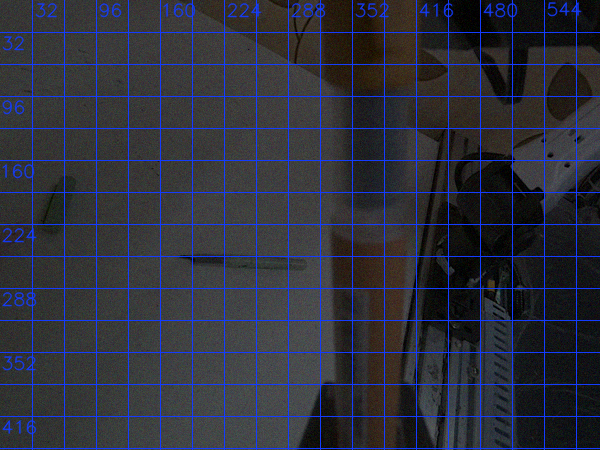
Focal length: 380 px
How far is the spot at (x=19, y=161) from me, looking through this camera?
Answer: about 0.420 m
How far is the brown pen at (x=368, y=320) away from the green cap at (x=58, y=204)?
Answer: about 0.407 m
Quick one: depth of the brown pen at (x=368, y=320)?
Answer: about 0.056 m
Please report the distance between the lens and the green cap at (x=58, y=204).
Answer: about 0.393 m
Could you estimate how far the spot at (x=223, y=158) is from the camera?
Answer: about 0.491 m
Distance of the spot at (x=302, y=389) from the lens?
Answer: about 0.353 m
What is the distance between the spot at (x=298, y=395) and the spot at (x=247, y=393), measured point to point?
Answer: about 0.044 m
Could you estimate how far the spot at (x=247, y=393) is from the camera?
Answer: about 0.341 m
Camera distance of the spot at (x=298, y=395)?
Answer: about 0.349 m
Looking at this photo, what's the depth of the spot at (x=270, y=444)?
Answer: about 0.324 m
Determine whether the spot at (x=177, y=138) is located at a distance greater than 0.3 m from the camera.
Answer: yes
